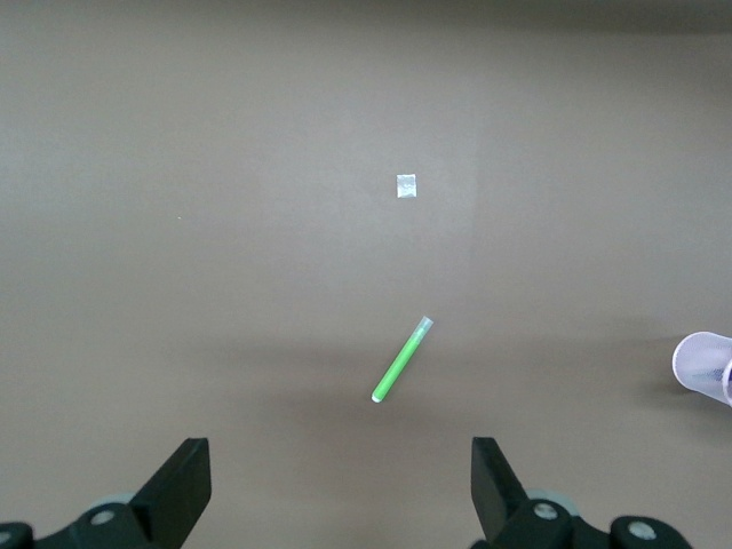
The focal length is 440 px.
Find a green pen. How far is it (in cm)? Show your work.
Pixel: (426, 323)
Endpoints: (374, 401), (428, 318)
Size in the image = √((428 - 374)² + (401 - 318)²) = 99 px
Physical size ≈ 13.2 cm
Depth = focal length · physical size / size in the image = 440 · 13.2 / 99 = 58.7 cm
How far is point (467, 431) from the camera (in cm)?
60.1
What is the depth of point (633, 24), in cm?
56.3
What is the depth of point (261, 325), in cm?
59.4
